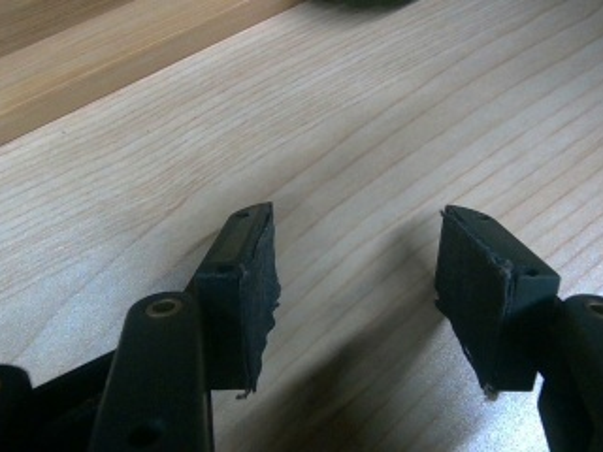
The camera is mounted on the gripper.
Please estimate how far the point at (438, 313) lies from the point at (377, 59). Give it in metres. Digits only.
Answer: 0.085
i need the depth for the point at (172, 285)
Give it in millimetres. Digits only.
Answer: 111
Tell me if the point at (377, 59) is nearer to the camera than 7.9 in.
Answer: Yes.
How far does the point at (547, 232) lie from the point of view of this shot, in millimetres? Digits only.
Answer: 112
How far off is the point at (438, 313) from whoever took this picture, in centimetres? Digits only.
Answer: 10.5
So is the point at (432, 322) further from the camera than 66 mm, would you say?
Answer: Yes.
